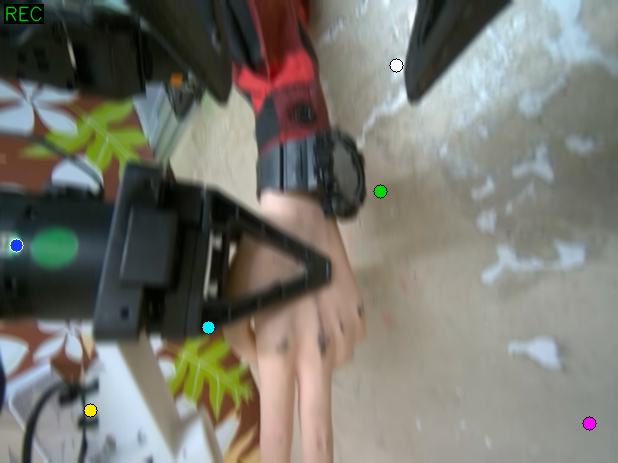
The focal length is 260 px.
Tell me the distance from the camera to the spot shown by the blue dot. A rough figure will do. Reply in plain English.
Somewhere near 4 inches.
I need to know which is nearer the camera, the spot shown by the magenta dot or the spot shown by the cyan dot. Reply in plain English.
The nearer one is the spot shown by the cyan dot.
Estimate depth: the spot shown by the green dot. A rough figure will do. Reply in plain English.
10 inches or so.
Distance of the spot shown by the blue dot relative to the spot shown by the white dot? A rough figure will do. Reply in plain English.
It's about 10 inches.
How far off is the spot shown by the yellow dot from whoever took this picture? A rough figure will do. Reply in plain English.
Around 5 inches.
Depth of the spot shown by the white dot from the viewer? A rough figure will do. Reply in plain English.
I'd estimate 8 inches.
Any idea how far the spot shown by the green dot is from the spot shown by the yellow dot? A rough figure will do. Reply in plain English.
They're about 9 inches apart.
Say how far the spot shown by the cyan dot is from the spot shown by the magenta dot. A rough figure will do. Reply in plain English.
The distance is about 10 inches.
